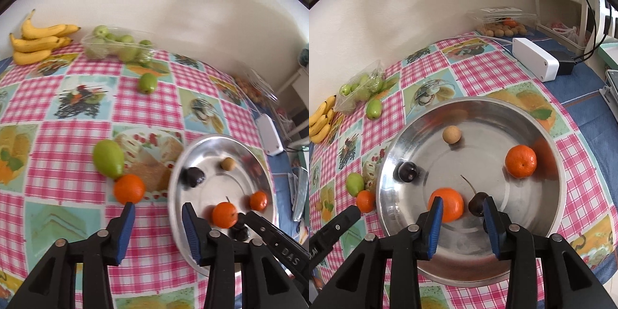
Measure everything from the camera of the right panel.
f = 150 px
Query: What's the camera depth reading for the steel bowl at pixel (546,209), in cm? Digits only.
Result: 13.1
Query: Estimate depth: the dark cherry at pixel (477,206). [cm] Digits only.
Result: 14.6
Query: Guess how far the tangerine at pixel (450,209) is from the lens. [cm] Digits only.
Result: 14.2
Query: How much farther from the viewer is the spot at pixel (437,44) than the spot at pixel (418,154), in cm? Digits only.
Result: 14.4
